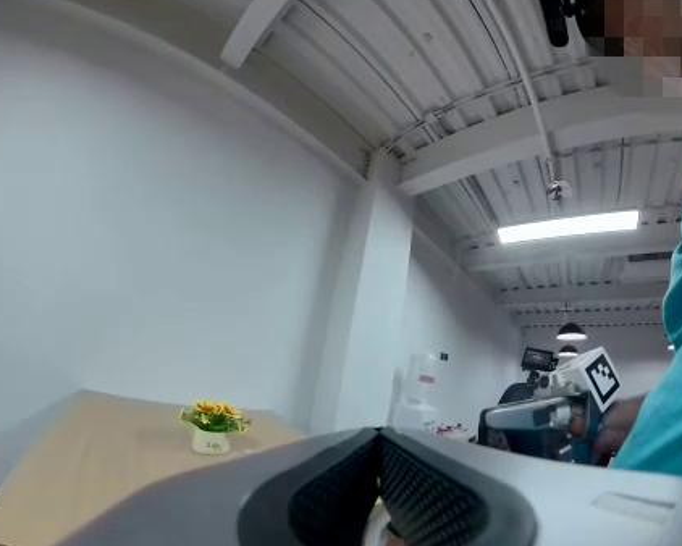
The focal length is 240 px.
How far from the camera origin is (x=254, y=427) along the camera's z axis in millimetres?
944

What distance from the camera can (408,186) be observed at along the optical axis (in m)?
2.046

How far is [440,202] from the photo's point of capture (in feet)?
8.675

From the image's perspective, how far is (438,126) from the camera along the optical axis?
5.790 feet

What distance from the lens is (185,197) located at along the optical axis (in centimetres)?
121.3

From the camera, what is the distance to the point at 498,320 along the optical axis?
4406 mm

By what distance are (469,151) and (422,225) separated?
110.7 cm

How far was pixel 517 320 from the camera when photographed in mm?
4782

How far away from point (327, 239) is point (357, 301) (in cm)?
52.5

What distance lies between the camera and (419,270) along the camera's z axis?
2623 millimetres

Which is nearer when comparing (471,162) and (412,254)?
(471,162)

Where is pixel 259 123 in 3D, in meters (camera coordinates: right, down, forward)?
(-0.561, -1.024, 1.555)

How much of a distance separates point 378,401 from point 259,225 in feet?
4.660

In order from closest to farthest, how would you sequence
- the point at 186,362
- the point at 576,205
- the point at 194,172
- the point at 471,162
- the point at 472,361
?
the point at 186,362 → the point at 194,172 → the point at 471,162 → the point at 576,205 → the point at 472,361

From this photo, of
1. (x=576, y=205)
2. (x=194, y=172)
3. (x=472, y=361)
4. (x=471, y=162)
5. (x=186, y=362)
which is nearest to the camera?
(x=186, y=362)

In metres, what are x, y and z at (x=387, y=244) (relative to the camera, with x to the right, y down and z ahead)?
(0.354, -0.224, 1.880)

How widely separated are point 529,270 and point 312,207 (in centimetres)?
386.7

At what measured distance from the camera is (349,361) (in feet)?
4.786

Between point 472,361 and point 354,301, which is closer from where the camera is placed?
point 354,301

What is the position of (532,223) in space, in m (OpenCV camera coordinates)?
(1.522, -0.452, 1.640)

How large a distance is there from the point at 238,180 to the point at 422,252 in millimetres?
2035

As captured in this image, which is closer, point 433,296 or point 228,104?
point 228,104

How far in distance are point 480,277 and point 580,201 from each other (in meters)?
2.203
